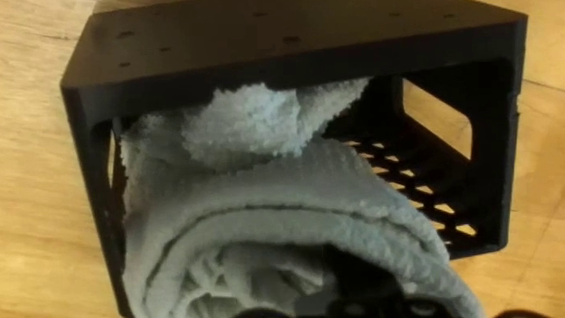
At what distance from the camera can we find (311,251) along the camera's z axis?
156 mm

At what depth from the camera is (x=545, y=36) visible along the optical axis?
1.091 ft

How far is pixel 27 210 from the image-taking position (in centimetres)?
30.4

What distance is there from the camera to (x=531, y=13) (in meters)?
0.33

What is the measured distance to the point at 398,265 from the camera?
147mm

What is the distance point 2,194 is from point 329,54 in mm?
211

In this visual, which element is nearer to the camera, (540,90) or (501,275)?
(540,90)

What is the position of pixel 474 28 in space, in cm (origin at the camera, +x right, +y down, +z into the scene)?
(5.3, -3.6, 17.3)

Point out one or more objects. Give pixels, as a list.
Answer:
- towel (244, 183)
- box (293, 37)

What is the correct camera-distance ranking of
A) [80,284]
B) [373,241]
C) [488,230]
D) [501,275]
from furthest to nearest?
[501,275], [80,284], [488,230], [373,241]

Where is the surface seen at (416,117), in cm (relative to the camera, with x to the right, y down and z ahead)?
(7.1, -2.2, 33.0)

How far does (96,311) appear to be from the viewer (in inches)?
13.14

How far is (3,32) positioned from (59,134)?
0.176ft

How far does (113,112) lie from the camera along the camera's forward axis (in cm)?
15.5

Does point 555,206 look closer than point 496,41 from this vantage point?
No

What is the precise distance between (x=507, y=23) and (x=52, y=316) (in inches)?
10.98

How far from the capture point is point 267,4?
0.803ft

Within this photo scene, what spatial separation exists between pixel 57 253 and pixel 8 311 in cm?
4.6
